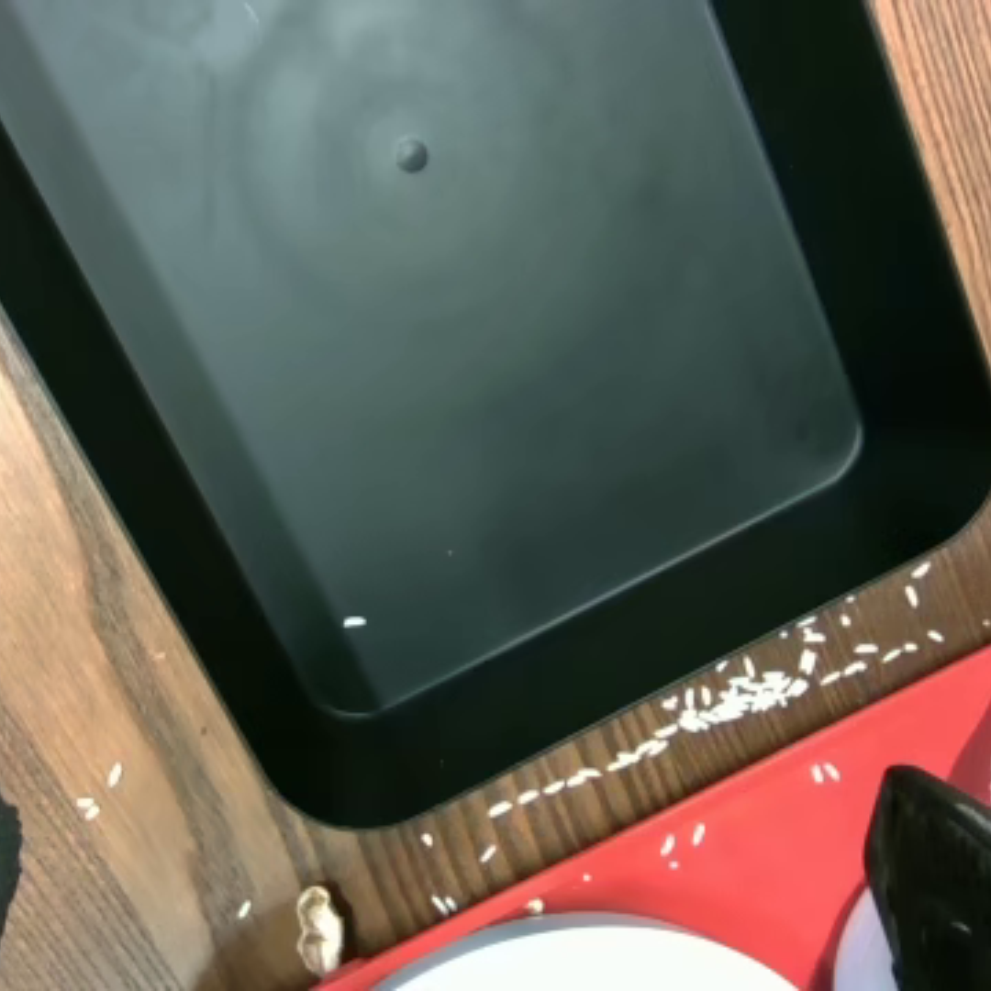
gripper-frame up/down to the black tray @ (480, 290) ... Up: 21 mm
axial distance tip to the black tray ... 151 mm
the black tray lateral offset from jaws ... Right: 10 mm
